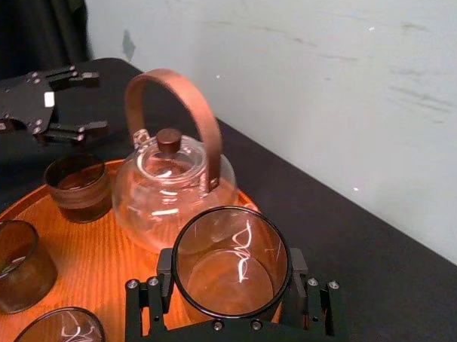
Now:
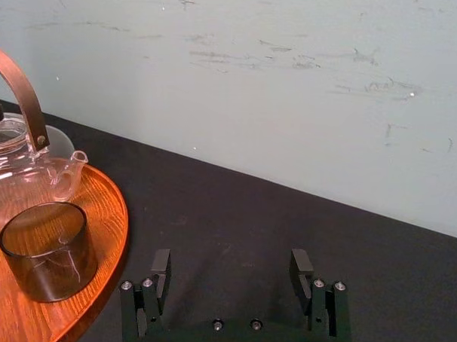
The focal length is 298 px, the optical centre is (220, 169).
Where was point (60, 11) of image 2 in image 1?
[239, 12]
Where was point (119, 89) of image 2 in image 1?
[283, 104]
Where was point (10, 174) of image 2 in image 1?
[177, 210]
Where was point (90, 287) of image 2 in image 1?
out of view
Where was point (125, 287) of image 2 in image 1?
on the gripper
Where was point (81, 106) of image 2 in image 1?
[235, 109]
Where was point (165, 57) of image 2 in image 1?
[353, 85]
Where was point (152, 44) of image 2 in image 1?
[341, 66]
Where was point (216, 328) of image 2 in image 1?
on the gripper
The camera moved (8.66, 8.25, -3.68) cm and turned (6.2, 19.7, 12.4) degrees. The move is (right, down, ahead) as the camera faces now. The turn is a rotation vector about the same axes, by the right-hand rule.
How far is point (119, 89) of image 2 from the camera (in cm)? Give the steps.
Match in image 1: (283, 104)
Lens distortion: small
Corrected for the turn = (283, 104) rotated by (-6.2, -19.7, -12.4) degrees = (168, 137)
Disparity in x = 168 - 119 = 49 px
Pixels from centre = 168 - 220 = -52 px
Depth = (focal length · move right - pixels from centre · move ahead) / disparity = (298 · 8.66 - (-52) · (-3.68)) / 49 = (2580.68 - 191.36) / 49 = 2389.32 / 49 = 48.8 cm
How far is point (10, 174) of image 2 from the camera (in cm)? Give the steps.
Match in image 1: (177, 210)
Lens distortion: small
Corrected for the turn = (177, 210) rotated by (-6.2, -19.7, -12.4) degrees = (76, 272)
Disparity in y = 272 - 174 = 98 px
Pixels from centre = 272 - 169 = 103 px
Depth = (focal length · move down - pixels from centre · move ahead) / disparity = (298 · 8.25 - 103 · (-3.68)) / 98 = (2458.5 - (-379.04)) / 98 = 2837.54 / 98 = 29.0 cm
